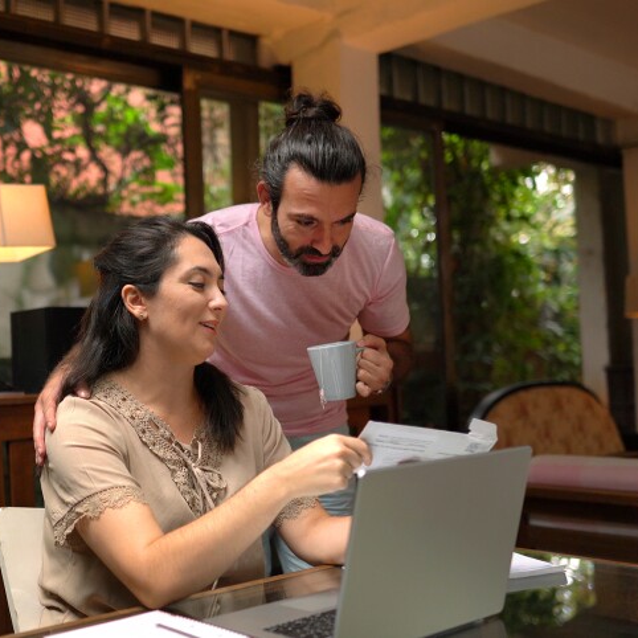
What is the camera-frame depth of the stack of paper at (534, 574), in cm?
152.3
